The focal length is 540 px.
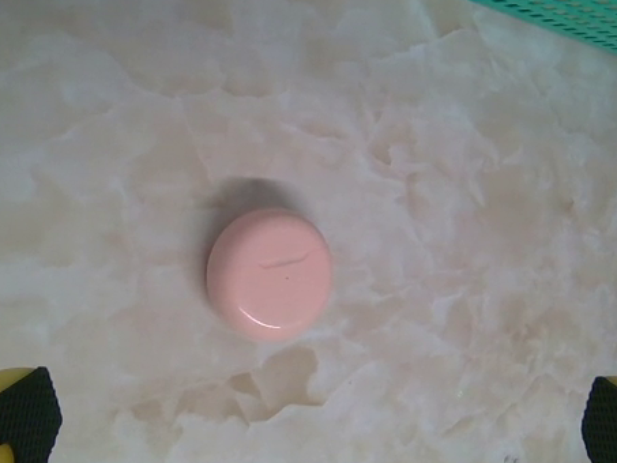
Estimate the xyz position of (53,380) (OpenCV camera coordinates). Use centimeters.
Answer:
(-8.1, 4.7, 17.3)

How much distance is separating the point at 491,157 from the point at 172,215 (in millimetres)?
179

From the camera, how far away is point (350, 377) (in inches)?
9.37

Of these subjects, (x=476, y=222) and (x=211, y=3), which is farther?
(x=476, y=222)

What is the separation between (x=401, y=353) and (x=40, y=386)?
18.9cm

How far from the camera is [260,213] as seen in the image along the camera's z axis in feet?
0.642

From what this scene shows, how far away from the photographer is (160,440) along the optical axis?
0.631ft

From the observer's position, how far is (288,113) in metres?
0.218

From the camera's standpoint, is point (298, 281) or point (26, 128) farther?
point (298, 281)

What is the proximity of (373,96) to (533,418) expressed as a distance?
0.687 feet

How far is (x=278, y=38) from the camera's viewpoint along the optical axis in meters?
0.215

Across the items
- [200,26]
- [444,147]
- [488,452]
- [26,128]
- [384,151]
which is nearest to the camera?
[26,128]

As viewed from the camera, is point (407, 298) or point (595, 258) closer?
point (407, 298)

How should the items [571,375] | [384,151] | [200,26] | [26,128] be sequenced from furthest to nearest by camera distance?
1. [571,375]
2. [384,151]
3. [200,26]
4. [26,128]

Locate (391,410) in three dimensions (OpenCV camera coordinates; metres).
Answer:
(0.039, 0.083, 0.251)

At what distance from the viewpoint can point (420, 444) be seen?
261 millimetres

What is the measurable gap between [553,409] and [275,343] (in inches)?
7.92

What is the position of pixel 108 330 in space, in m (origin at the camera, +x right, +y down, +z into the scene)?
(-0.067, 0.033, 0.181)

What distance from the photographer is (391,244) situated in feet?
0.819

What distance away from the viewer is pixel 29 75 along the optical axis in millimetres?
166

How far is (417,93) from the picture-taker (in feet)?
0.844

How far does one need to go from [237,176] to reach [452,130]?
124 millimetres

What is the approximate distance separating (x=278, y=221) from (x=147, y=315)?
0.184 feet
